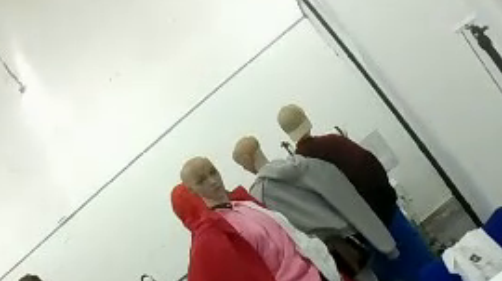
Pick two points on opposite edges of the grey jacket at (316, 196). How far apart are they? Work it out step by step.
True size ~ 76.2 cm
Opposite edges: (269, 163), (393, 251)
Apparent size = sqrt((393 - 269)**2 + (251 - 163)**2) = 152 px
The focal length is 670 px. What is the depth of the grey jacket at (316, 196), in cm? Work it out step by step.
Depth = focal length * true size / apparent size = 670 * 76.2 / 152 = 335.9 cm
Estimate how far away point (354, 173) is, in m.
3.274
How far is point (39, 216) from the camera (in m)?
5.514
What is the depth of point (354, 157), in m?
3.282
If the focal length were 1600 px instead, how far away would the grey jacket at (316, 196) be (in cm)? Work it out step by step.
Depth = focal length * true size / apparent size = 1600 * 76.2 / 152 = 802.1 cm
